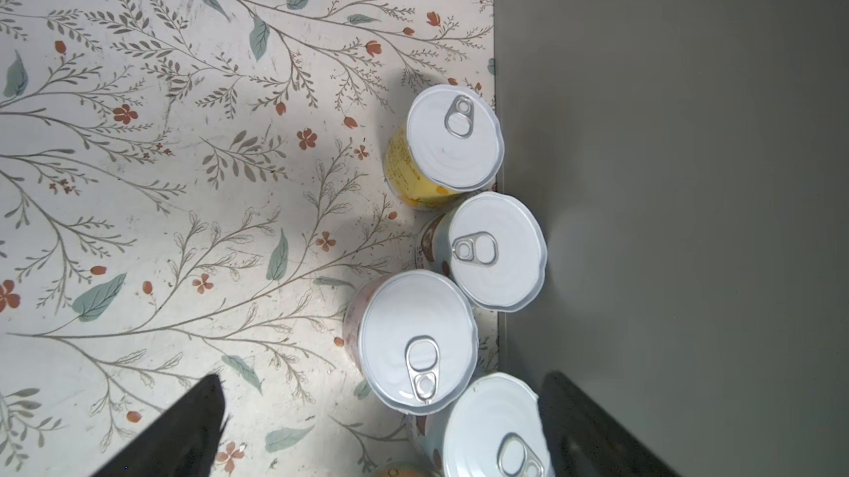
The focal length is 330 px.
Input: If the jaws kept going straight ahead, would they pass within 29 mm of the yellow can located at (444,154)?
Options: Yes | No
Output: No
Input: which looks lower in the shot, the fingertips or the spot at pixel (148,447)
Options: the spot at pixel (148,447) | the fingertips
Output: the spot at pixel (148,447)
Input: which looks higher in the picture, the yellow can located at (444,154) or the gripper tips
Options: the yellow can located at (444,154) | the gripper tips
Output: the yellow can located at (444,154)
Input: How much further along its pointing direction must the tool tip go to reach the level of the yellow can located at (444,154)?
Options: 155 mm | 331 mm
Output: 155 mm
